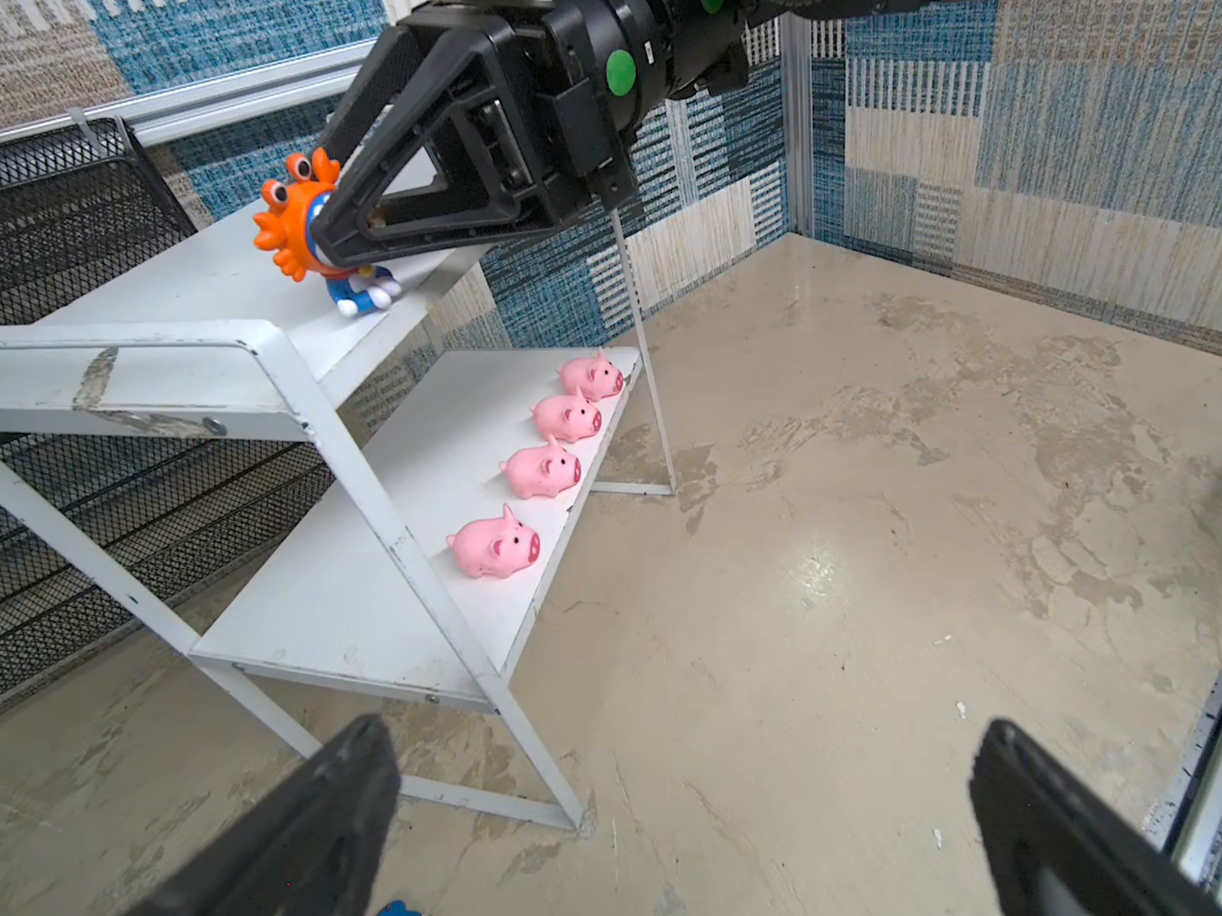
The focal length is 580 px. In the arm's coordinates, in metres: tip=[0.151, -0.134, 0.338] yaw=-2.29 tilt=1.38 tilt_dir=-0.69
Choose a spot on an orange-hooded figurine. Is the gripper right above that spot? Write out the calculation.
Orange-hooded figurine: at (292, 220)
Going straight down, the gripper lands: below the image
Offset right in the image ≈ -0.119 m
Offset up in the image ≈ 0.140 m
Image right, in the arm's axes = (cos(yaw), sin(yaw)) = (cos(-2.29), sin(-2.29)) = (-0.659, -0.752)
Image up, in the arm's axes = (-sin(yaw), cos(yaw)) = (0.752, -0.659)
Move = offset right * image right + offset up * image up = -0.119 * (-0.659, -0.752) + 0.140 * (0.752, -0.659) = (0.184, -0.003) m
Target = tip + move = (0.151, -0.134) + (0.184, -0.003) = (0.335, -0.137) m
Length of the move = sqrt(0.184^2 + (-0.003)^2) = 0.184 m
Lined up (within 0.02 m)? 0.184 >= 0.02, so no
